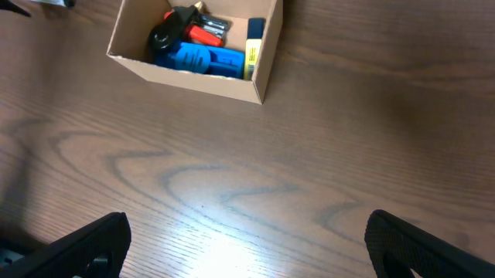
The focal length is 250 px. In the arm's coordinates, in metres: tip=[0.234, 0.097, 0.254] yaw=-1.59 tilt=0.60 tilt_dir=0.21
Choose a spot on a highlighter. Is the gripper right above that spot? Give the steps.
Highlighter: pixel (257, 22)
Where the gripper would land: (273, 190)
Gap right in the image ≈ -0.022 m
Gap up in the image ≈ 0.247 m
Image right, in the arm's axes = (cos(yaw), sin(yaw)) = (cos(-1.59), sin(-1.59)) = (-0.019, -1.000)
Image up, in the arm's axes = (-sin(yaw), cos(yaw)) = (1.000, -0.019)
Move = gap right × image right + gap up × image up = -0.022 × (-0.019, -1.000) + 0.247 × (1.000, -0.019) = (0.247, 0.017) m
Target = tip + move = (0.234, 0.097) + (0.247, 0.017) = (0.481, 0.114) m
Length of the move = √(0.247² + 0.017²) = 0.248 m
Lined up (within 0.02 m)? 0.248 ≥ 0.02, so no
